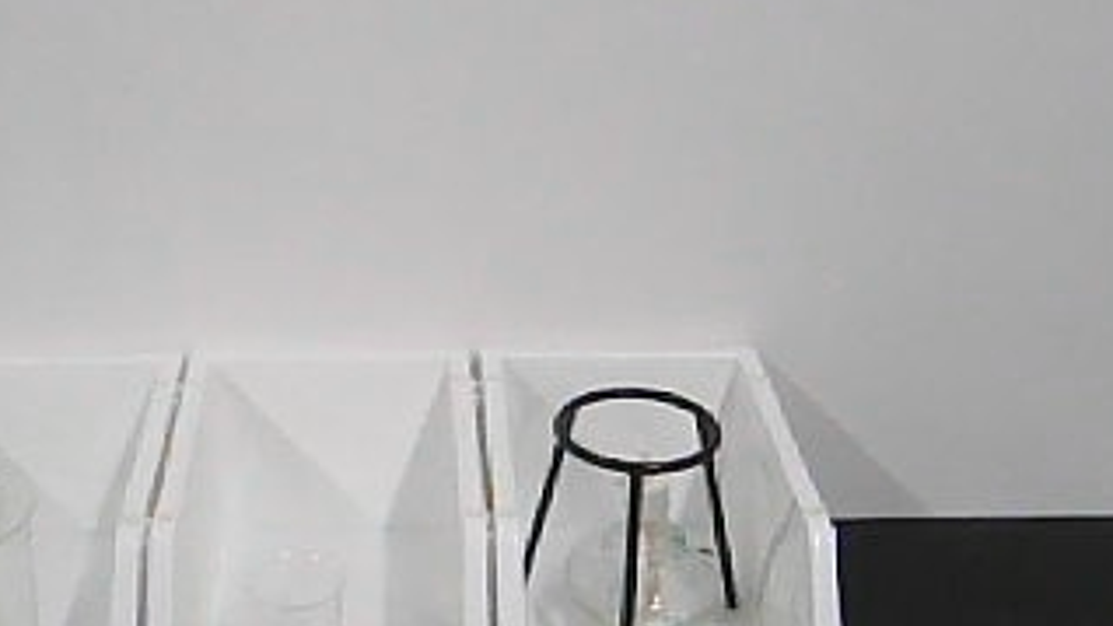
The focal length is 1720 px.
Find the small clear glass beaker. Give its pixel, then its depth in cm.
(302, 589), 92.0 cm
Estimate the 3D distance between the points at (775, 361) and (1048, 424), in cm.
17.1
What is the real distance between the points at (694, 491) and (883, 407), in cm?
11.6
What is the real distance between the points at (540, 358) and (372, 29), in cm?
20.2
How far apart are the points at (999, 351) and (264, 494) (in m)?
0.420
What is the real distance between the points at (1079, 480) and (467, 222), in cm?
39.5
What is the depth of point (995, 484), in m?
1.000
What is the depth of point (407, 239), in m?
0.925
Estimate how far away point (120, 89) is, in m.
0.883
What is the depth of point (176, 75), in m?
0.884
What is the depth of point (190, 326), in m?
0.941
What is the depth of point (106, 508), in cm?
96.8
